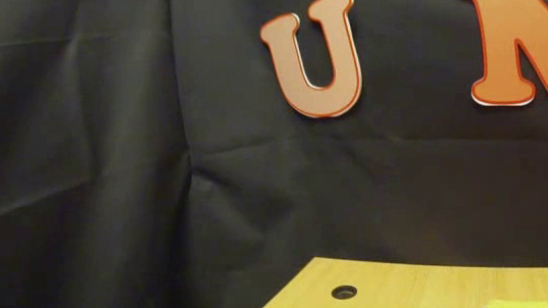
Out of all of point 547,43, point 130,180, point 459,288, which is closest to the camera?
point 547,43

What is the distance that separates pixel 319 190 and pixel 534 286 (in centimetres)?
57.0

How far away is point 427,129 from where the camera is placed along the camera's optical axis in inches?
24.57

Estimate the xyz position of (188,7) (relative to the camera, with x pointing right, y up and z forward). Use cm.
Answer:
(-27.6, 50.5, 87.7)

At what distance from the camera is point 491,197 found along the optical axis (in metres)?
0.574

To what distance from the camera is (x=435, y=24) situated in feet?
1.855

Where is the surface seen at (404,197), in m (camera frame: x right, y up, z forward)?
(0.290, -0.106, 0.680)

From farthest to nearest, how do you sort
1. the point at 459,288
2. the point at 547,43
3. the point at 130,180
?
the point at 130,180, the point at 459,288, the point at 547,43

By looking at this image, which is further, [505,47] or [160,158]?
[160,158]

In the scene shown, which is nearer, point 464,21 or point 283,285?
point 464,21

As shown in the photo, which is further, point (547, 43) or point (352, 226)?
point (352, 226)

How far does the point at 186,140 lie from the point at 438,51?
693 millimetres

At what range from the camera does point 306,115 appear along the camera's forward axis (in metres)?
0.769

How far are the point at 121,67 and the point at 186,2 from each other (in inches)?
11.86

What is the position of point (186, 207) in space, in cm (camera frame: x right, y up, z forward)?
(-24.8, -16.0, 87.8)

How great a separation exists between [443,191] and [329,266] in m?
0.368

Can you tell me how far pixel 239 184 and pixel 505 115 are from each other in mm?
670

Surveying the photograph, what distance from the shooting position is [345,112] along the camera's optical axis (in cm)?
71.6

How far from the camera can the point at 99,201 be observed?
0.685m

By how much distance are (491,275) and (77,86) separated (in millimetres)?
1103

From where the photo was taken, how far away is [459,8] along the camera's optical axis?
1.729 feet

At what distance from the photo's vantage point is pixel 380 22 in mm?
628

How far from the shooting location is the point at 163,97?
0.877 meters
